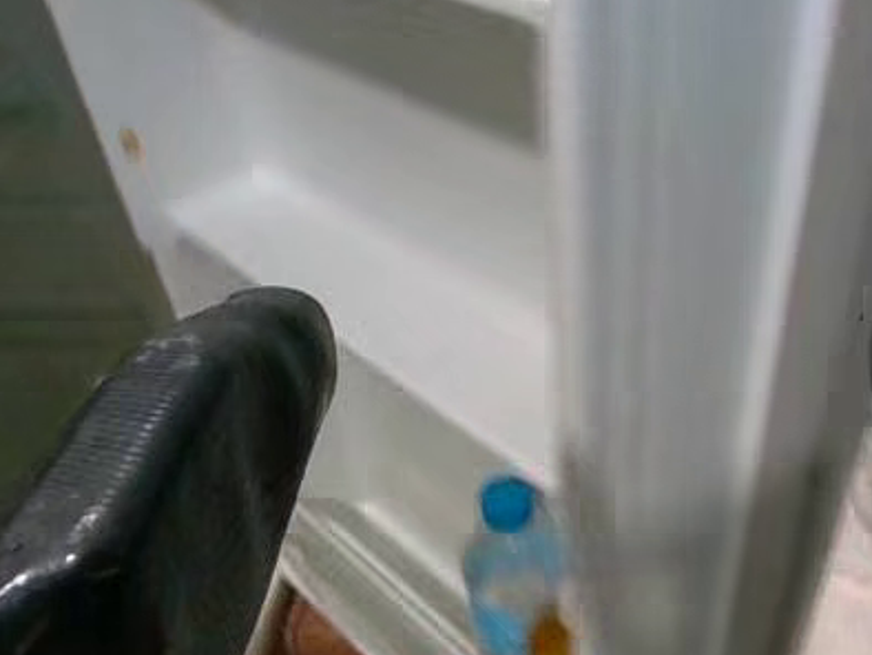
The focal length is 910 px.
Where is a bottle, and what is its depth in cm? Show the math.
Pixel: (512, 563)
Endpoints: (464, 573), (554, 597)
Apparent size = sqrt((554 - 464)^2 + (597 - 573)^2) = 93 px
Physical size ≈ 5.5 cm
Distance from the camera = focal length * physical size / apparent size = 910 * 5.5 / 93 = 53.8 cm
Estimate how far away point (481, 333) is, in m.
0.44
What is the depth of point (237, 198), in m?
0.54
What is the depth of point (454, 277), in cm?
47.0
